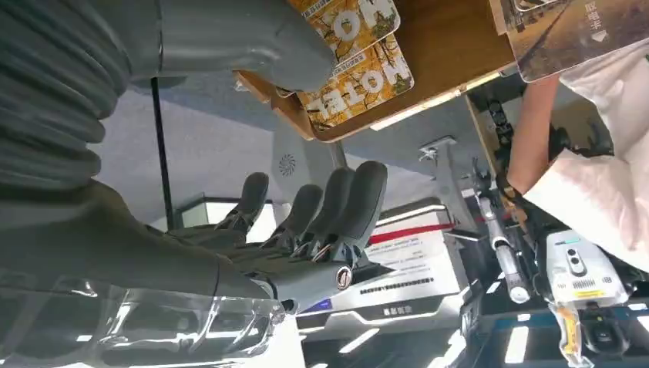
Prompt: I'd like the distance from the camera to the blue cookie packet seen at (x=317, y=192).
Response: I can't tell, because I don't see any blue cookie packet.

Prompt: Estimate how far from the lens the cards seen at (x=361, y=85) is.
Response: around 6.2 inches

